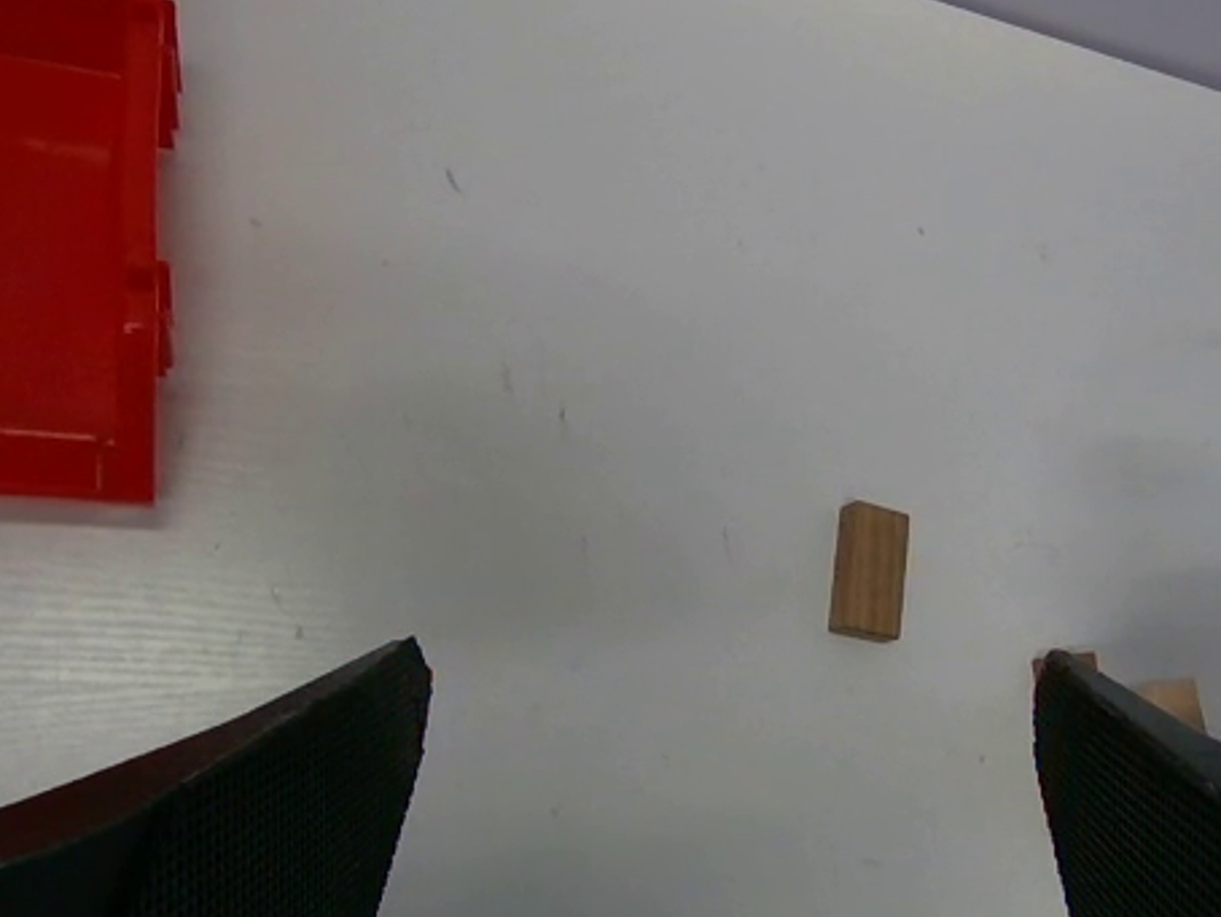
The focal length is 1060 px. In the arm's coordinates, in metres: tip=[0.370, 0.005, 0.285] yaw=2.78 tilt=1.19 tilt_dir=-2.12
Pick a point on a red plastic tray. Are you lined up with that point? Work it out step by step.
Red plastic tray: at (44, 22)
Spot straight below the gripper: (429, 761)
Gap right in the image ~ -0.159 m
Gap up in the image ~ 0.241 m
Image right, in the arm's axes = (cos(yaw), sin(yaw)) = (cos(2.78), sin(2.78)) = (-0.935, 0.354)
Image up, in the arm's axes = (-sin(yaw), cos(yaw)) = (-0.354, -0.935)
Move = gap right * image right + gap up * image up = -0.159 * (-0.935, 0.354) + 0.241 * (-0.354, -0.935) = (0.063, -0.282) m
Target = tip + move = (0.370, 0.005) + (0.063, -0.282) = (0.433, -0.277) m
Length of the move = sqrt(0.063**2 + (-0.282)**2) = 0.289 m
Lined up (within 0.02 m)? 0.289 >= 0.02, so no
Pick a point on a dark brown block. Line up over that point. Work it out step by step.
Dark brown block: at (867, 592)
Spot straight below the gripper: (429, 761)
Gap right in the image ~ 0.182 m
Gap up in the image ~ 0.082 m
Image right, in the arm's axes = (cos(yaw), sin(yaw)) = (cos(2.78), sin(2.78)) = (-0.935, 0.354)
Image up, in the arm's axes = (-sin(yaw), cos(yaw)) = (-0.354, -0.935)
Move = gap right * image right + gap up * image up = 0.182 * (-0.935, 0.354) + 0.082 * (-0.354, -0.935) = (-0.199, -0.012) m
Target = tip + move = (0.370, 0.005) + (-0.199, -0.012) = (0.171, -0.007) m
Length of the move = sqrt((-0.199)**2 + (-0.012)**2) = 0.199 m
Lined up already (within 0.02 m)? 0.199 >= 0.02, so no
